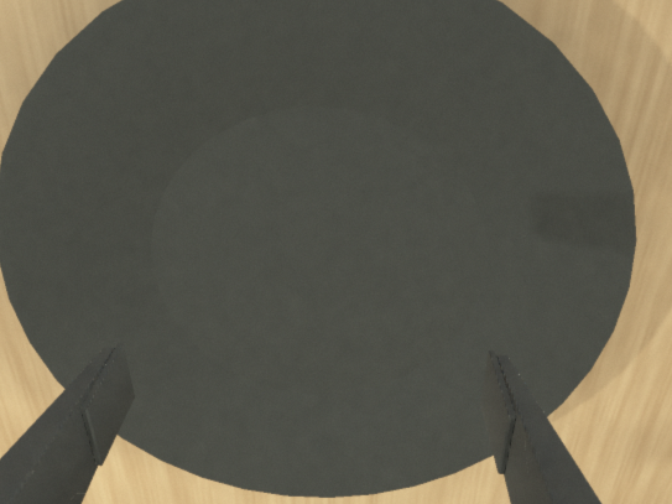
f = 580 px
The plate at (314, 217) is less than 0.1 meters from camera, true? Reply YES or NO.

NO

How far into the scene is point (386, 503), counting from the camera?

0.284 meters

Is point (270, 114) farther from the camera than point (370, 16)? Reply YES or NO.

YES

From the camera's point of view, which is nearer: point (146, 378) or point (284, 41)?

point (284, 41)

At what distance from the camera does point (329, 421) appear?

0.245 meters

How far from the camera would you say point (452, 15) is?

0.154 meters

